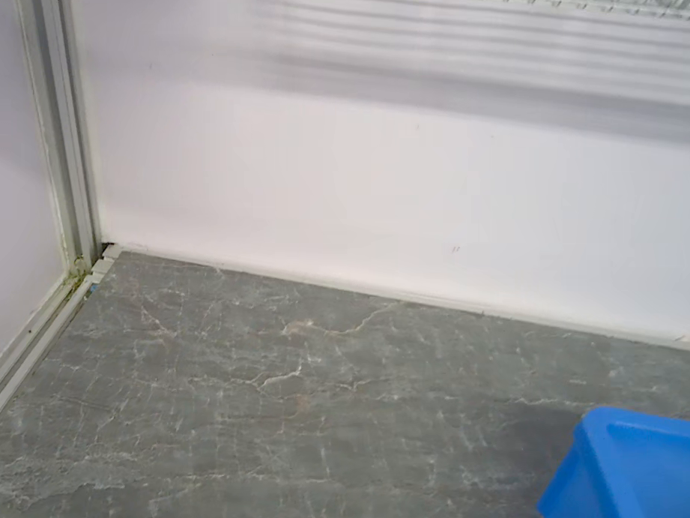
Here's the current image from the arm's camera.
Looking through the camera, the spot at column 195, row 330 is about 44.2 cm away.
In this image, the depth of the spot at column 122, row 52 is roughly 46.4 cm.
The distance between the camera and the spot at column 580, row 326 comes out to 55.5 cm.
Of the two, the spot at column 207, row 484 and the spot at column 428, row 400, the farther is the spot at column 428, row 400.
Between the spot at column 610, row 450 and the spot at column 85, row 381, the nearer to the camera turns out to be the spot at column 610, row 450.
